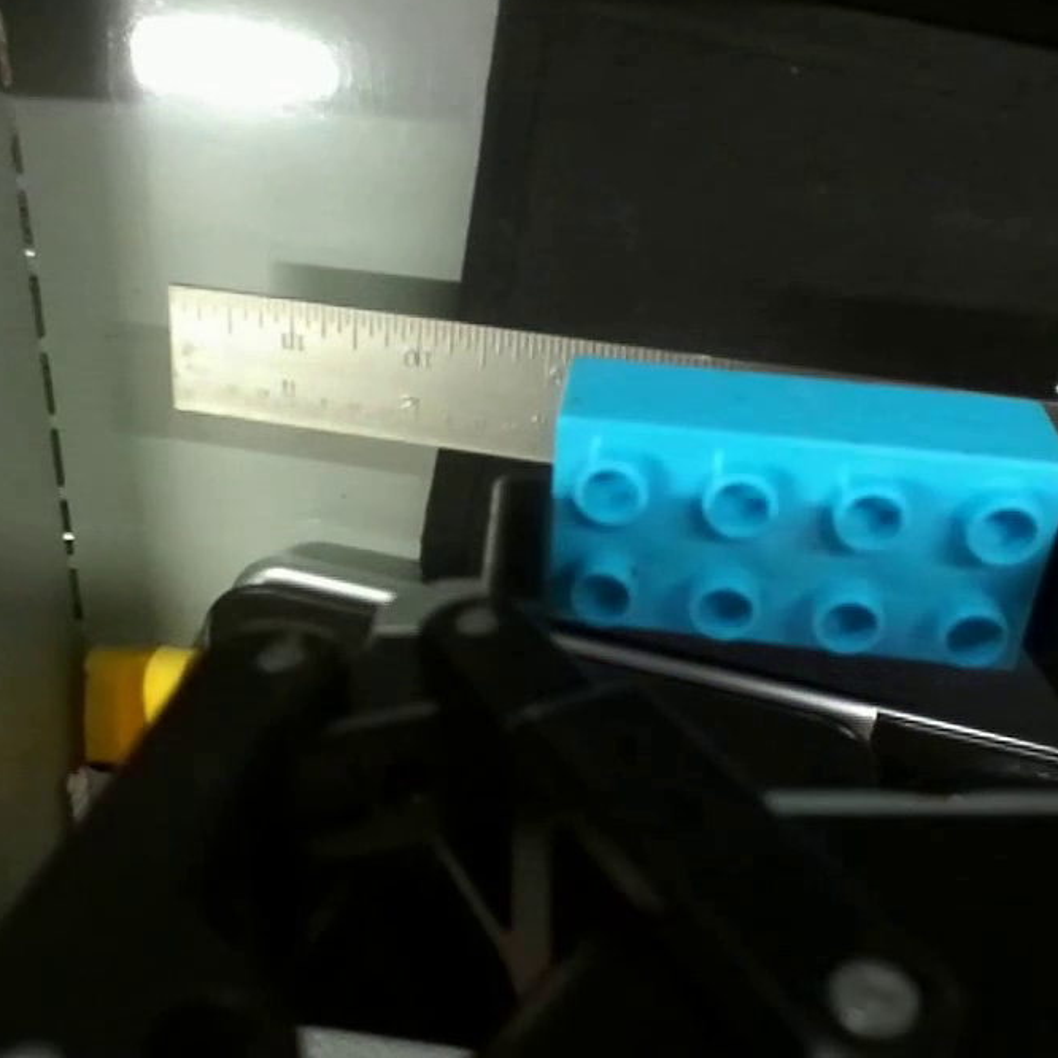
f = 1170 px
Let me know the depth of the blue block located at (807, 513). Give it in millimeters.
Approx. 147 millimeters
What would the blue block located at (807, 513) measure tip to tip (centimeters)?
Approx. 6.3 centimeters
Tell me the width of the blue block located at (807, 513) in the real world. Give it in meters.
Approx. 0.037 meters
